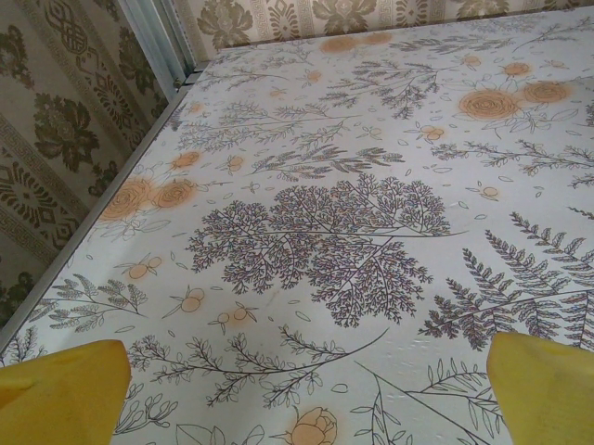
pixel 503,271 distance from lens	0.176 m
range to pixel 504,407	0.088 m
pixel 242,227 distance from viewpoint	0.229 m
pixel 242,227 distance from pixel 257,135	0.099 m
